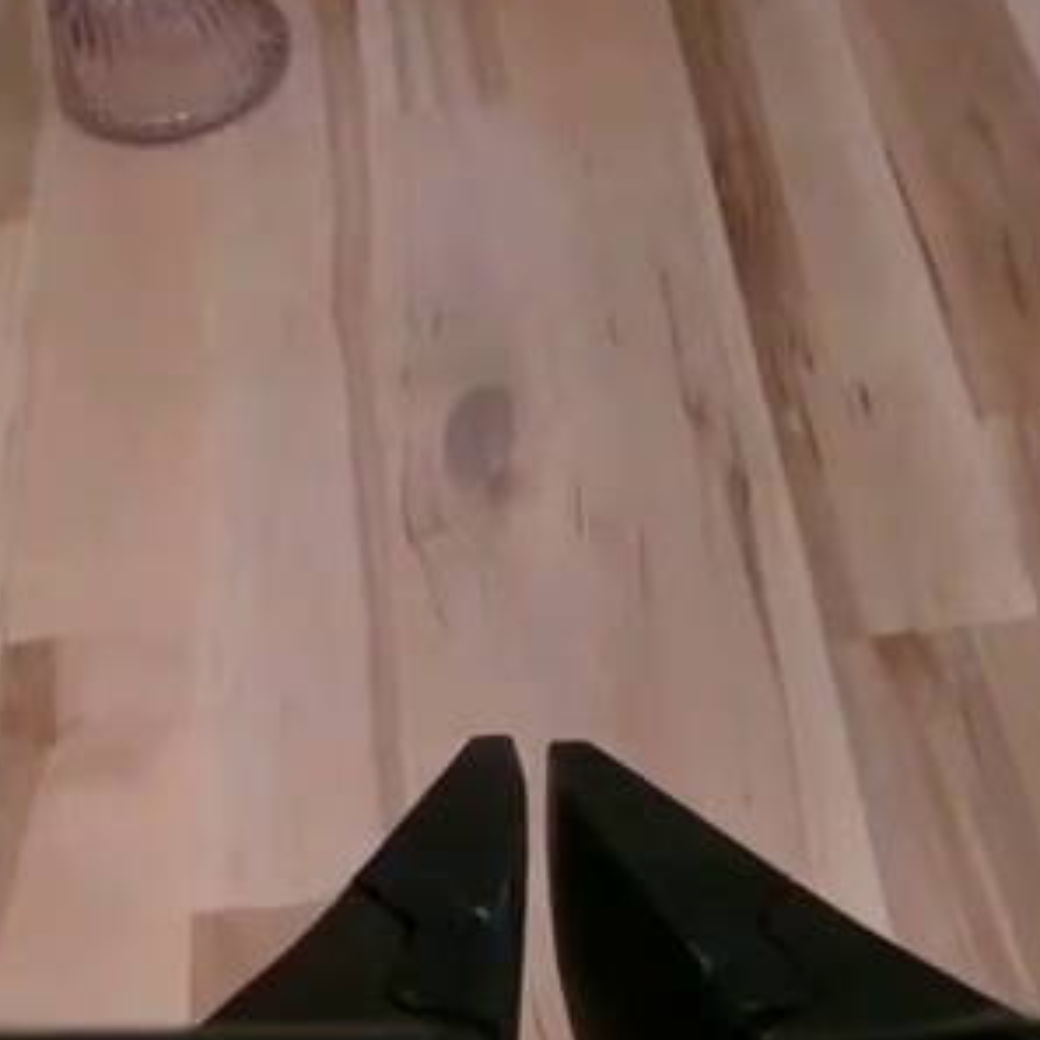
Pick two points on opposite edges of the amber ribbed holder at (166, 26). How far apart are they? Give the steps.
Actual size ≈ 6.6 cm
Opposite edges: (50, 49), (288, 49)
Apparent size = 288 - 50 = 238 px
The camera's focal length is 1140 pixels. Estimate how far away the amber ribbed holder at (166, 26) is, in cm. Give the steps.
Distance from the camera = focal length · actual size / apparent size = 1140 · 6.6 / 238 = 31.6 cm
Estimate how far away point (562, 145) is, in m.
0.303
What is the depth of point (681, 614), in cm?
24.1
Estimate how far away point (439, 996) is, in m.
0.060
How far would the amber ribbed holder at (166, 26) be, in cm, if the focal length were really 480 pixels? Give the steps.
Distance from the camera = focal length · actual size / apparent size = 480 · 6.6 / 238 = 13.3 cm
